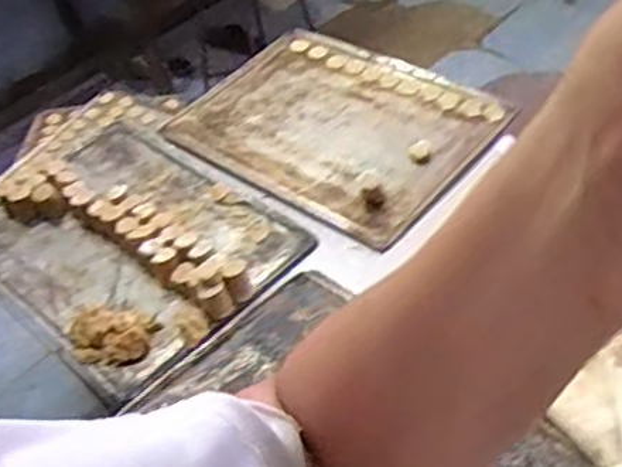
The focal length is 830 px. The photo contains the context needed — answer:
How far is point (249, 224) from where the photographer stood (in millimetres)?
1141

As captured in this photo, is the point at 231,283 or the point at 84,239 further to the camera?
the point at 84,239

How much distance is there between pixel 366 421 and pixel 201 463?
0.075m

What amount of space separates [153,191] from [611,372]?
66.2cm

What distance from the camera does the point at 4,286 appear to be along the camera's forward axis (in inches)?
43.76

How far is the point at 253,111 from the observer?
130.1 cm

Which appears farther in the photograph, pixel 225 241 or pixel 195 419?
pixel 225 241

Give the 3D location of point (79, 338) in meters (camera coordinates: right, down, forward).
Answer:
(-0.280, 0.128, 1.009)

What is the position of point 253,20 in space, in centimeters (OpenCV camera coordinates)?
(-18.0, -66.8, 261.0)

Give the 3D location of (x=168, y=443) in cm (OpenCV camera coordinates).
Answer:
(-5.4, 8.0, 31.6)

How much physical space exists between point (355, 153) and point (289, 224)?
172mm

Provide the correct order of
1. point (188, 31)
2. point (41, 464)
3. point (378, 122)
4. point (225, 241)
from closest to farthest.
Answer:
1. point (41, 464)
2. point (225, 241)
3. point (378, 122)
4. point (188, 31)

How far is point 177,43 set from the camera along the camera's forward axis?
2.720 meters

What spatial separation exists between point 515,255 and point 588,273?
0.98 inches

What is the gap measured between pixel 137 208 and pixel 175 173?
105mm

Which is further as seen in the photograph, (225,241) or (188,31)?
(188,31)

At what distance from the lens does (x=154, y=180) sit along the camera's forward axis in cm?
121.1

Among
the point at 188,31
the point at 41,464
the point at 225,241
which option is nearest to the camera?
the point at 41,464

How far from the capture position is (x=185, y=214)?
45.51 inches

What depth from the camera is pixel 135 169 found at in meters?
1.245

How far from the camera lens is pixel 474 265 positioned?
10.61 inches

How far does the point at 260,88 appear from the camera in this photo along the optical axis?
52.03 inches

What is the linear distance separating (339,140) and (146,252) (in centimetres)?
34.5
